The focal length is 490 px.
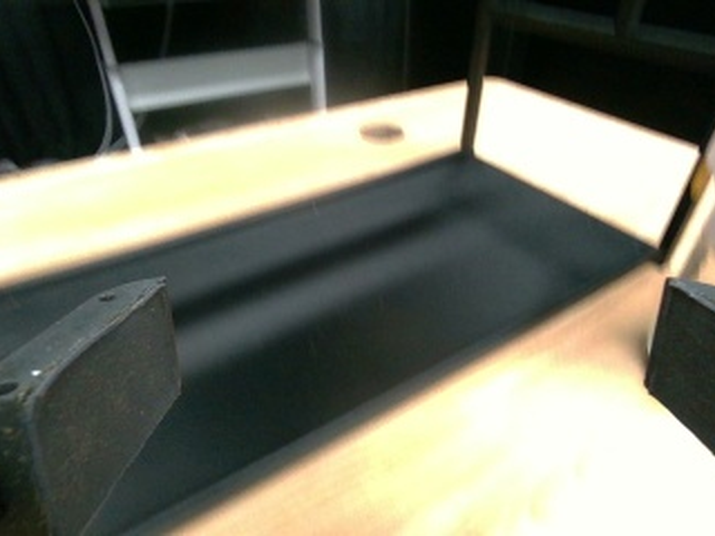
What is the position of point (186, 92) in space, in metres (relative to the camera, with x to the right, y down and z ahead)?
(-0.526, -0.541, 1.497)

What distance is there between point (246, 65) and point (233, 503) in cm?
155.1

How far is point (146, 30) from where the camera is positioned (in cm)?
149.2

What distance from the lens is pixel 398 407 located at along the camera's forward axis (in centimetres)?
21.7

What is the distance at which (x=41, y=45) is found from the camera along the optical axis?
1474mm

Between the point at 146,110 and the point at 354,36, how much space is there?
754mm

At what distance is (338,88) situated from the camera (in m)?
1.753

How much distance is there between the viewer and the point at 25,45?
1471 mm

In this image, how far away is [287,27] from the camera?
1.581 metres

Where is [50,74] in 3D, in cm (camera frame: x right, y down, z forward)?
(-95.8, -60.4, 151.4)

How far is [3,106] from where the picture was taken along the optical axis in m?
1.541

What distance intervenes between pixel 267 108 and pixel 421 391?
170.8 cm

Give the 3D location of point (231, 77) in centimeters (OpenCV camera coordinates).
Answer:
(-39.4, -59.8, 151.9)

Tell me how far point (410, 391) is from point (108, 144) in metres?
1.744

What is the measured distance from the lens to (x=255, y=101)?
1.749 meters

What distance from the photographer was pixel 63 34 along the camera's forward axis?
1.471m
